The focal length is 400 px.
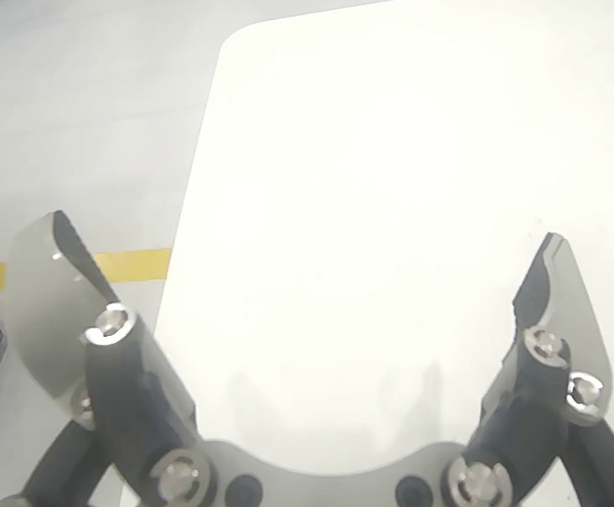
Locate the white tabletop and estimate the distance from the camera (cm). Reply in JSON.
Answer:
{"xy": [400, 111], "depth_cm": 38.1}

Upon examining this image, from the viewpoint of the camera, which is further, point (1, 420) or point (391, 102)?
point (1, 420)

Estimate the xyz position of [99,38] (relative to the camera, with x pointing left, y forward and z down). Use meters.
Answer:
(1.081, 2.017, -1.110)

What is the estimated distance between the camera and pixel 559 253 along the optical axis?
95 mm

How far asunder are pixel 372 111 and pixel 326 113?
47 millimetres

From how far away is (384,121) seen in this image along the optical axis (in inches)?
14.89

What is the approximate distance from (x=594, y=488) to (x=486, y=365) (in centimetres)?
19.5

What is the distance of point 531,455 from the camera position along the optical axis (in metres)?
0.068

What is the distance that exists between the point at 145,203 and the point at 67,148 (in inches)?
21.49

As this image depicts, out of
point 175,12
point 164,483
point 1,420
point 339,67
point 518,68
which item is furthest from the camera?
point 175,12

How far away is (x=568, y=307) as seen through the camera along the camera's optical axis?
0.085 metres

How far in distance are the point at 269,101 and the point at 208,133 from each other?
74 mm

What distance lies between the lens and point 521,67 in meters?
0.378

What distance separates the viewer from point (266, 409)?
27.3 centimetres

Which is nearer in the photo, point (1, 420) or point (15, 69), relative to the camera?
point (1, 420)

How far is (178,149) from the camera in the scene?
4.887 ft

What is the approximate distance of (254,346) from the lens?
296 millimetres

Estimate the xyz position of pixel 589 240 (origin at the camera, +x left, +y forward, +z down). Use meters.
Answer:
(-0.207, 0.279, -0.009)
